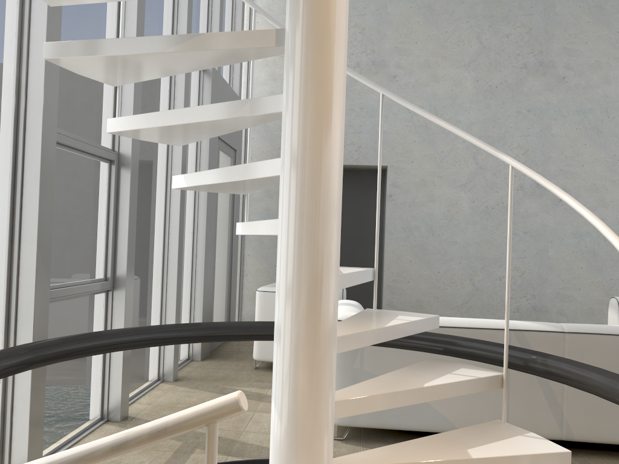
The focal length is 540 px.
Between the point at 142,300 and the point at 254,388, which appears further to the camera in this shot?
the point at 254,388

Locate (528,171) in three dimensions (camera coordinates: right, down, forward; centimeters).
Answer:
(88, -24, 215)

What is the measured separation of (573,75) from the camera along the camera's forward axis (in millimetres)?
6540

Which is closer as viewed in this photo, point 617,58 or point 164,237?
point 164,237

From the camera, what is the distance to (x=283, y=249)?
64.5 inches

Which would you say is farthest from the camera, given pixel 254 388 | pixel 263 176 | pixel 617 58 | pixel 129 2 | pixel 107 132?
pixel 617 58

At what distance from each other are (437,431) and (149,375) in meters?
2.13

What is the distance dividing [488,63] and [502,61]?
17 centimetres

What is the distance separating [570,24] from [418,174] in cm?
260

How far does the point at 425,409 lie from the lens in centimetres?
297

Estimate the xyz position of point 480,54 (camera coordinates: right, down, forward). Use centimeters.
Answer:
(212, -220, 665)

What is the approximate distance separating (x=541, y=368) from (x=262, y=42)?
5.36 ft

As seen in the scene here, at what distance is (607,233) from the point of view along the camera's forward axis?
1750mm

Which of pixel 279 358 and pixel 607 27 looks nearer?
pixel 279 358

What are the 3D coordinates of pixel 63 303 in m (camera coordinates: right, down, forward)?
(-1.26, 0.37, 2.75)

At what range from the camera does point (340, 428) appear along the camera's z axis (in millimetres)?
3225

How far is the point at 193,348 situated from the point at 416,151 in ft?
12.0

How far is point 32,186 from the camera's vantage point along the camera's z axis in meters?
2.32

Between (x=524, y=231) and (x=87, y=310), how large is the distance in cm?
528

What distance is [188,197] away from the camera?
4692mm

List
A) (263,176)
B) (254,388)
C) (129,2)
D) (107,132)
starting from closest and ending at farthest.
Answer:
(263,176) < (107,132) < (129,2) < (254,388)

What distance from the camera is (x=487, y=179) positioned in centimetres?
661

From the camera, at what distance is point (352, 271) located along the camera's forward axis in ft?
7.47
